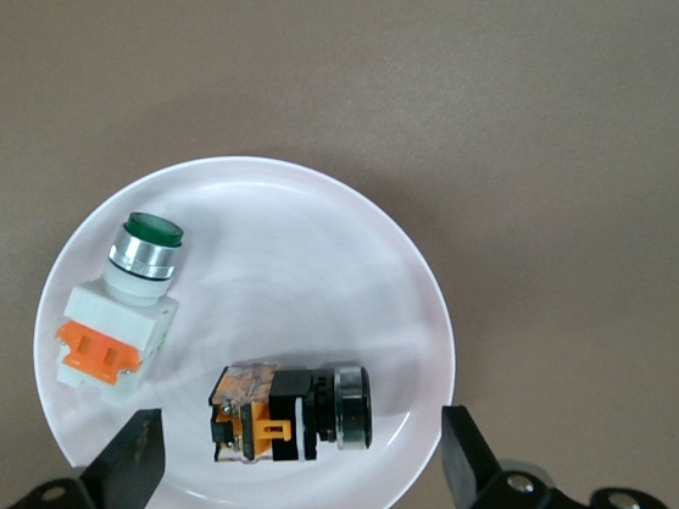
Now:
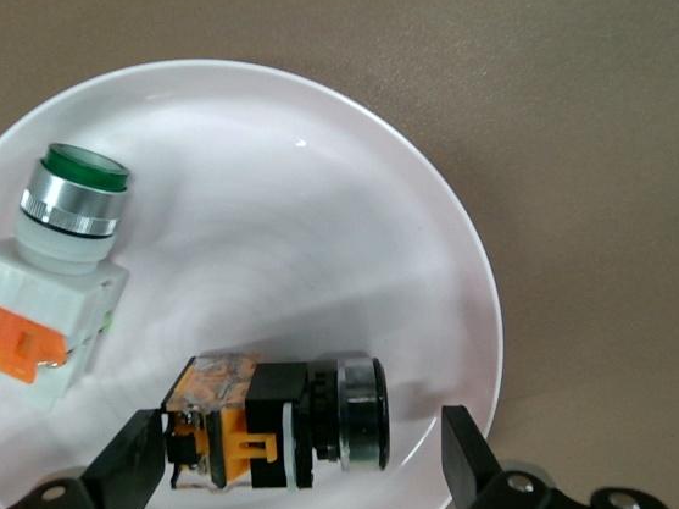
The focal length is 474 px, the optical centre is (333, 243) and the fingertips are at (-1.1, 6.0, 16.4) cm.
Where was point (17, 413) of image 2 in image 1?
[97, 408]
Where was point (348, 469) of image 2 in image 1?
[342, 447]
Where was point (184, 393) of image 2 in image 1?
[224, 392]
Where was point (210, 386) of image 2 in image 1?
[241, 387]
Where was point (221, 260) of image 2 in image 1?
[248, 294]
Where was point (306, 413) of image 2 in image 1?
[312, 405]
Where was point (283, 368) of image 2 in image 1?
[294, 374]
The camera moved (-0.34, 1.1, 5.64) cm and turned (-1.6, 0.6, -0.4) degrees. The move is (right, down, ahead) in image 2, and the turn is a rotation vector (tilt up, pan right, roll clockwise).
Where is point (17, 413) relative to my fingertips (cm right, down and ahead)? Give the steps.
In image 1: (97, 408)
Lens distortion: small
With the camera's turn undone = (97, 408) rotated by (1.6, -0.6, 0.4) degrees = (92, 392)
Disparity in x = 92 - 17 = 75 px
Pixels from centre = 92 - 333 = -241 px
Depth = (focal length · move right - pixels from centre · move ahead) / disparity = (474 · (-0.34) - (-241) · 5.64) / 75 = (-161.16 - (-1359.24)) / 75 = 1198.08 / 75 = 16.0 cm
Right of the camera = (x - centre x) · depth / focal length = (17 - 333) · 16.0 / 474 = -10.7 cm
Down from the camera = (y - centre y) · depth / focal length = (413 - 243) · 16.0 / 474 = 5.7 cm
From the fingertips = (right, down, depth) - fingertips = (-10.7, 5.7, 16.0) - (-1.1, 6.0, 16.4) = (-9.6, -0.3, -0.4) cm
Between the fingers? no
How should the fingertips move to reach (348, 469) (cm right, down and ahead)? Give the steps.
In image 1: (342, 447)
Lens distortion: small
With the camera's turn undone = (342, 447) rotated by (1.6, -0.6, 0.4) degrees = (336, 432)
Disparity in y = 432 - 469 = -37 px
Pixels from centre = 432 - 243 = 189 px
Depth = (focal length · move down - pixels from centre · move ahead) / disparity = (474 · 1.1 - 189 · 5.64) / (-37) = (521.4 - 1065.96) / (-37) = -544.56 / (-37) = 14.7 cm
Right of the camera = (x - centre x) · depth / focal length = (348 - 333) · 14.7 / 474 = 0.5 cm
Down from the camera = (y - centre y) · depth / focal length = (469 - 243) · 14.7 / 474 = 7.0 cm
From the fingertips = (right, down, depth) - fingertips = (0.5, 7.0, 14.7) - (-1.1, 6.0, 16.4) = (1.6, 1.0, -1.7) cm
Between the fingers? yes
